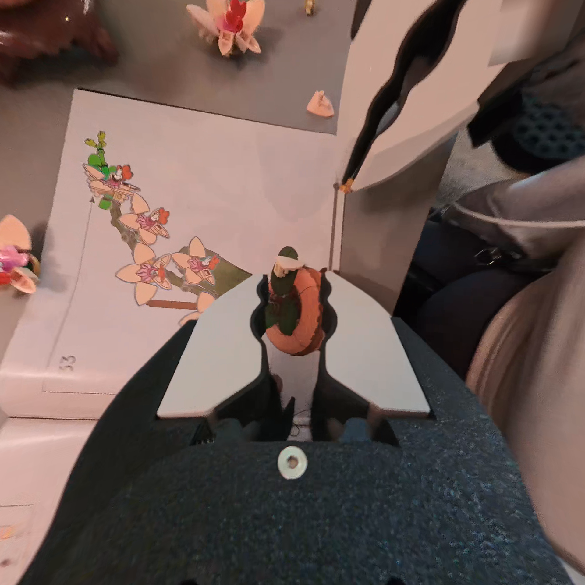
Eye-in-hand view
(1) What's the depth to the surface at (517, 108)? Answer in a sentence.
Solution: The surface at (517, 108) sits 11.2 cm from the camera.
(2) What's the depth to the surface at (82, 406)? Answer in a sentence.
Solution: The surface at (82, 406) sits 13.7 cm from the camera.
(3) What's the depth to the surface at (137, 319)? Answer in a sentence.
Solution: The surface at (137, 319) sits 14.6 cm from the camera.
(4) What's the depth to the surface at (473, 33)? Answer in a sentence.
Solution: The surface at (473, 33) sits 9.0 cm from the camera.
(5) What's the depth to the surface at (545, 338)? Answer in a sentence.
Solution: The surface at (545, 338) sits 16.0 cm from the camera.
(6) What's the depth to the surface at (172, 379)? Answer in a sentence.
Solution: The surface at (172, 379) sits 7.2 cm from the camera.
